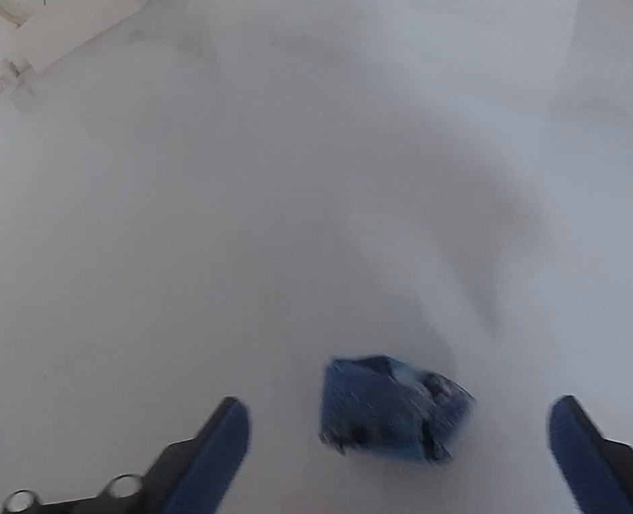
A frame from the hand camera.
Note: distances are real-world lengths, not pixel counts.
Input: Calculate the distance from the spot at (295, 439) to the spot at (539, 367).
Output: About 9.5 cm.
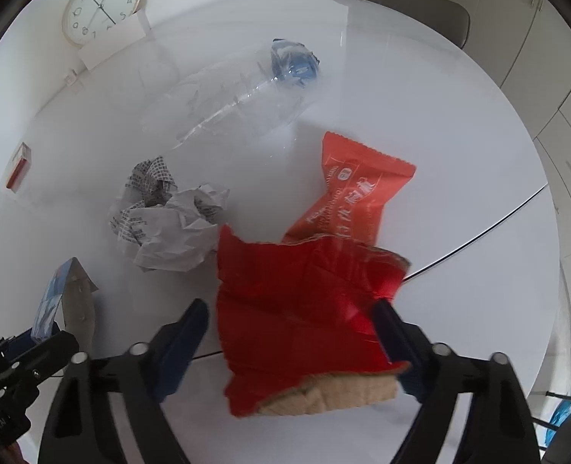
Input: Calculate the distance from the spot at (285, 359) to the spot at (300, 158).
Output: About 12.5 cm.
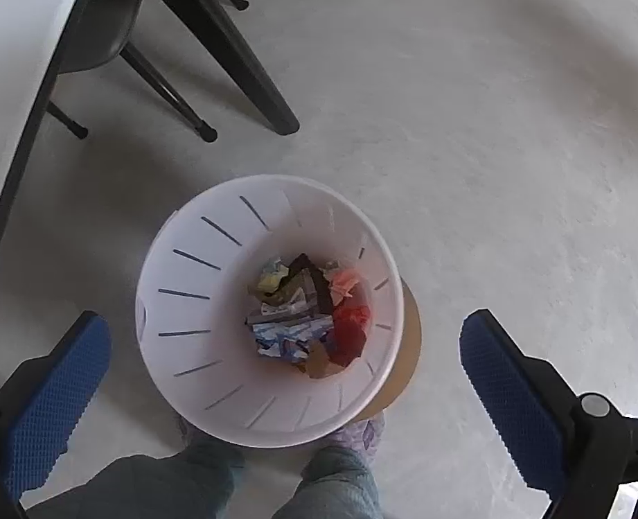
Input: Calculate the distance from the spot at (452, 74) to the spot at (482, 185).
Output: About 28.1 cm.
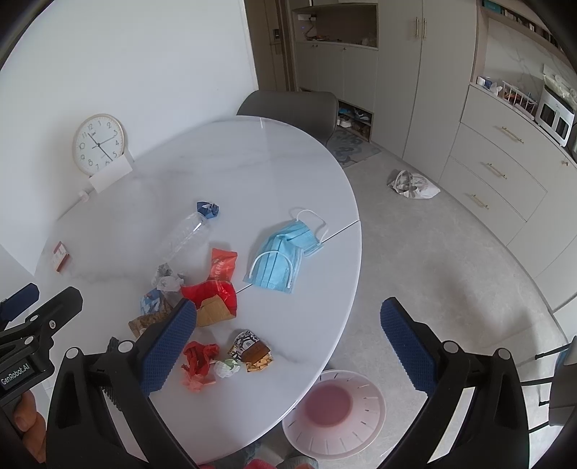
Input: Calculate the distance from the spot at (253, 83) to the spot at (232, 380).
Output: About 110.6 cm.
